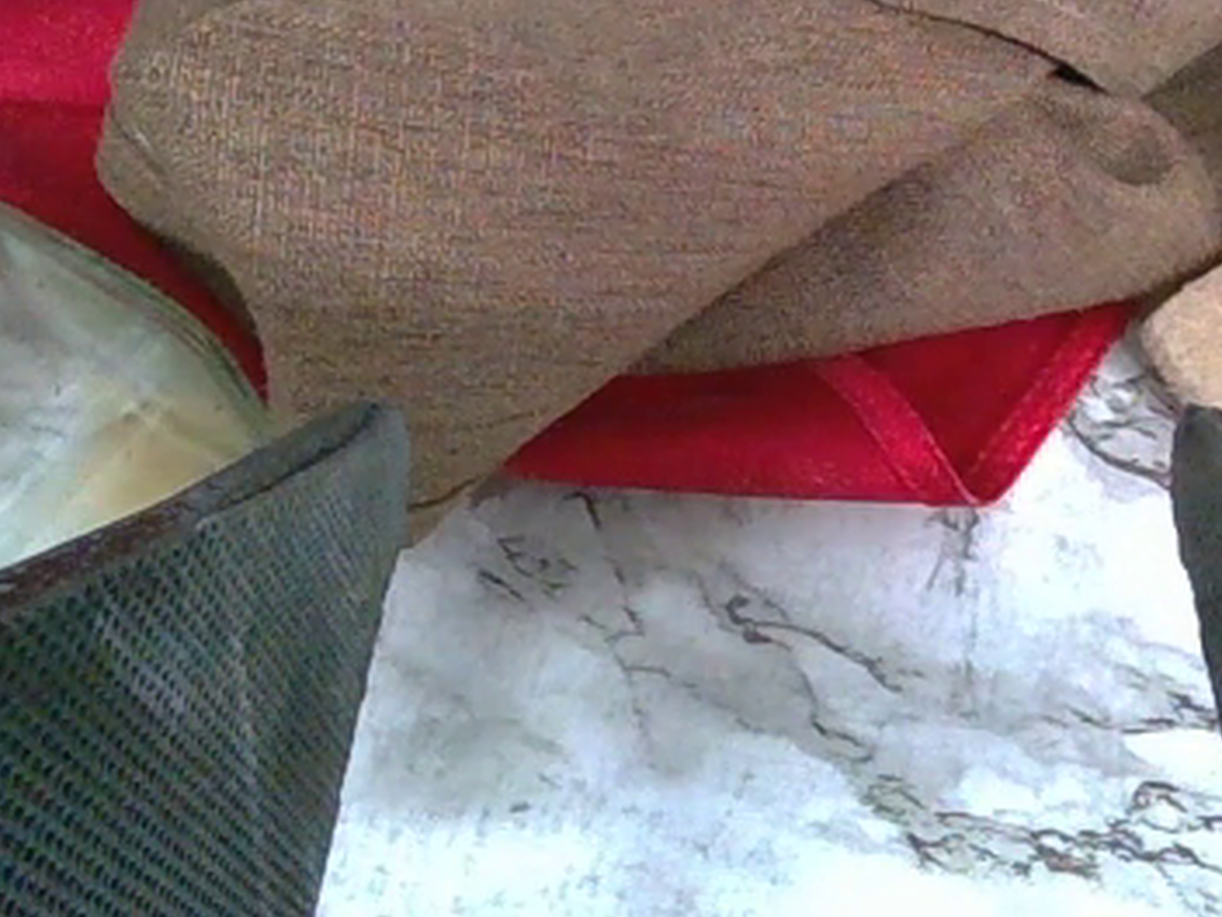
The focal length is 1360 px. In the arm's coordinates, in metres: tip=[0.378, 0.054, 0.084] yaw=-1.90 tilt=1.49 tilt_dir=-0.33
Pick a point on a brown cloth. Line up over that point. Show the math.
Brown cloth: pixel (654, 19)
Spot straight below the gripper: (735, 670)
Gap right in the image ≈ -0.015 m
Gap up in the image ≈ 0.080 m
Image right, in the arm's axes = (cos(yaw), sin(yaw)) = (cos(-1.90), sin(-1.90)) = (-0.323, -0.946)
Image up, in the arm's axes = (-sin(yaw), cos(yaw)) = (0.946, -0.323)
Move = gap right · image right + gap up · image up = -0.015 · (-0.323, -0.946) + 0.080 · (0.946, -0.323) = (0.081, -0.012) m
New position = tip + move = (0.378, 0.054) + (0.081, -0.012) = (0.459, 0.042) m
Distance to move = √(0.081² + (-0.012)²) = 0.082 m
Lined up already (within 0.02 m)? 0.082 ≥ 0.02, so no
